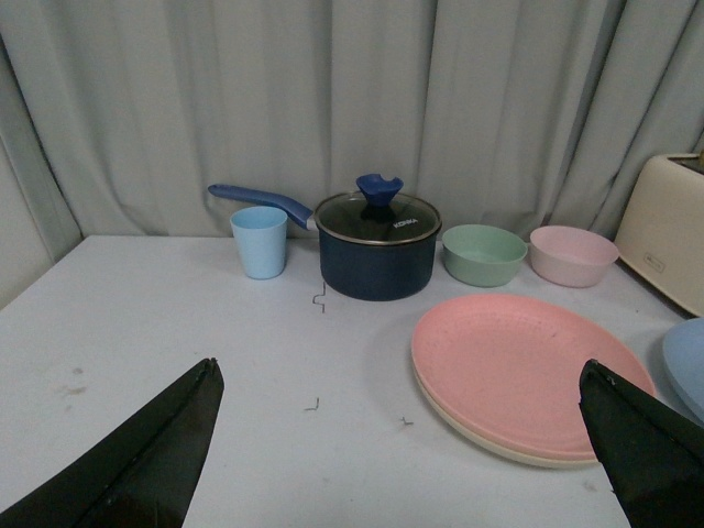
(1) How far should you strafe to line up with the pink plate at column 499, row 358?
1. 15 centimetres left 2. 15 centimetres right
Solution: 2. 15 centimetres right
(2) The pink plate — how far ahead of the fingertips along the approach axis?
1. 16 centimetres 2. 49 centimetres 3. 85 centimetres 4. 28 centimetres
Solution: 4. 28 centimetres
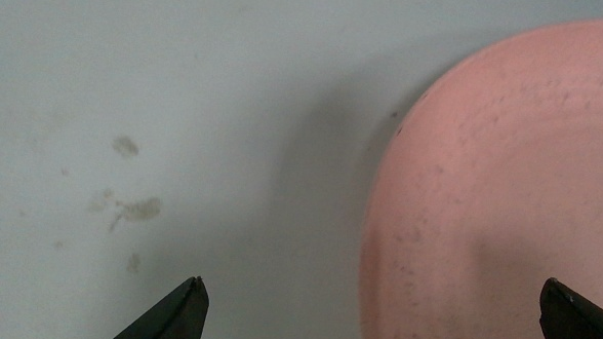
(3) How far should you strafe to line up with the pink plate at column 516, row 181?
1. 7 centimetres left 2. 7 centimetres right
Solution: 2. 7 centimetres right
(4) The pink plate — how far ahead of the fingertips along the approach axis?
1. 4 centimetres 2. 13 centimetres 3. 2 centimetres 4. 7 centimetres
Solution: 4. 7 centimetres
